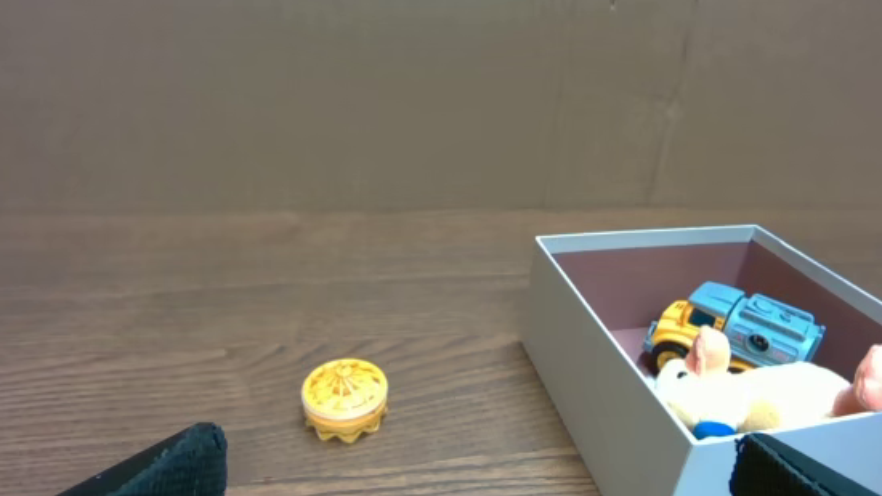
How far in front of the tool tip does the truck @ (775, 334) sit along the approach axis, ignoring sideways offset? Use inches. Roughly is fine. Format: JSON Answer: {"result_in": 8}
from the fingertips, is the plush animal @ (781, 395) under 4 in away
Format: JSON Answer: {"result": false}
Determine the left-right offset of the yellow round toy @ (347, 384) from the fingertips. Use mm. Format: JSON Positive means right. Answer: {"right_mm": -82}
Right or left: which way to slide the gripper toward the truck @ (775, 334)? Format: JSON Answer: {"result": "right"}
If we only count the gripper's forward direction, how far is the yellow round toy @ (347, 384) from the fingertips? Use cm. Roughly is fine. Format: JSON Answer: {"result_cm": 18}
